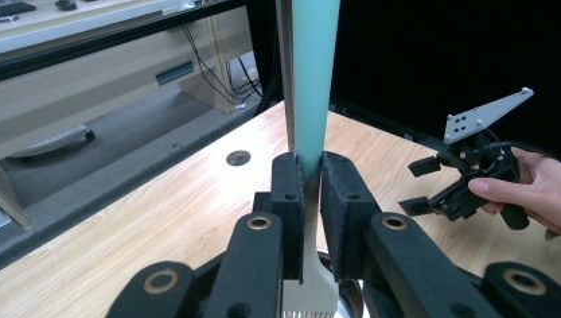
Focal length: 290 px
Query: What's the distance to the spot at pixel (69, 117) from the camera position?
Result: Around 123.6 cm.
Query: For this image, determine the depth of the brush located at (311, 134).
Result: Around 9.5 cm.
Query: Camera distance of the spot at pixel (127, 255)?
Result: Around 42.9 cm.
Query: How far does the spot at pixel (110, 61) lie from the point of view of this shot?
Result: Around 125.7 cm.
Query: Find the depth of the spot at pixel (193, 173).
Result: Around 55.7 cm.
